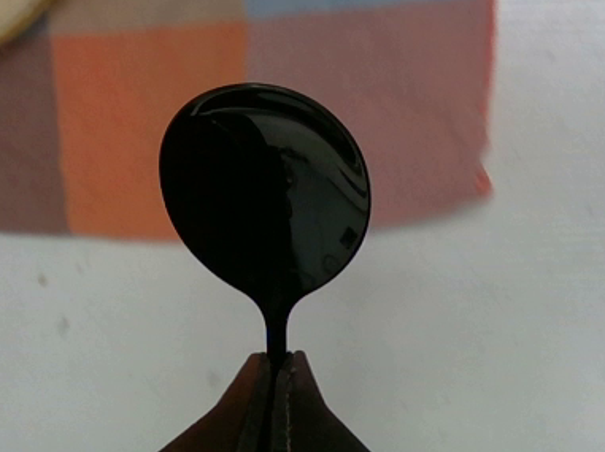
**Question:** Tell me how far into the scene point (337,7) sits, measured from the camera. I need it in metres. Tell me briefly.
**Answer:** The depth of point (337,7) is 0.260 meters.

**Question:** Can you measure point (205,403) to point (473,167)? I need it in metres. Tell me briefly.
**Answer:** In the real scene, point (205,403) and point (473,167) are separated by 0.183 meters, point to point.

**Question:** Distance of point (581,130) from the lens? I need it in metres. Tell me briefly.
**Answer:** The depth of point (581,130) is 0.260 meters.

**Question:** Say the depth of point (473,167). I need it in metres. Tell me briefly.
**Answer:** Point (473,167) has a depth from the camera of 0.235 meters.

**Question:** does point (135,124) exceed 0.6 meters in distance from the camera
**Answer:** No

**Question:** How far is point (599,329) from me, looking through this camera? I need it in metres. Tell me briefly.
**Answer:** Relative to the camera, point (599,329) sits at a depth of 0.268 meters.

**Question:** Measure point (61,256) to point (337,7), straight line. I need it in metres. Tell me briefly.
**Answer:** The actual distance between point (61,256) and point (337,7) is close to 0.188 meters.

